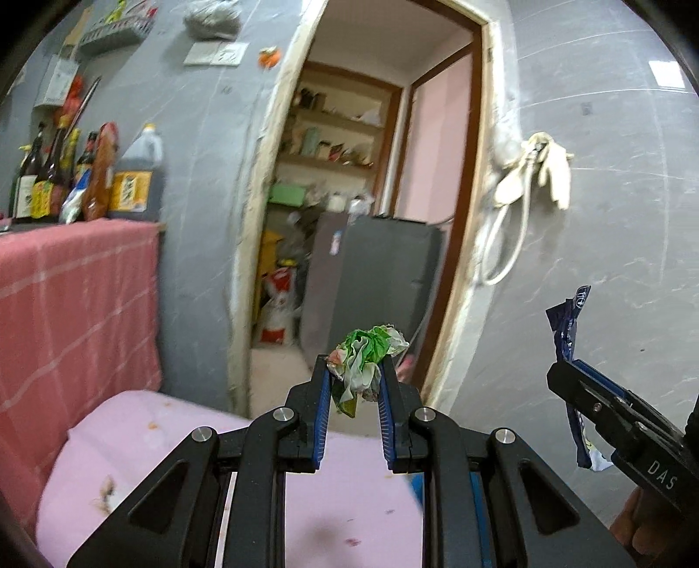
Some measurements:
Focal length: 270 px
### Which has the larger distance to the camera, point (178,185) or point (435,310)? Reply in plain English.
Given point (178,185) and point (435,310), the farther one from the lens is point (435,310).

### Which has the larger distance to the camera, point (397,316) or point (239,315)? Reply in plain English.
Given point (397,316) and point (239,315), the farther one from the lens is point (397,316).

### Which has the larger distance to the camera, point (175,212) or point (485,236)? Reply in plain English.
Given point (175,212) and point (485,236), the farther one from the lens is point (485,236).

### What's the range from the camera to point (562,169)? Reply in plain English.
The image puts point (562,169) at a depth of 534 mm.

### Could you tell me how far apart point (397,316) and point (239,315) really are? Reply in plain English.
From point (397,316) to point (239,315) it is 774 mm.

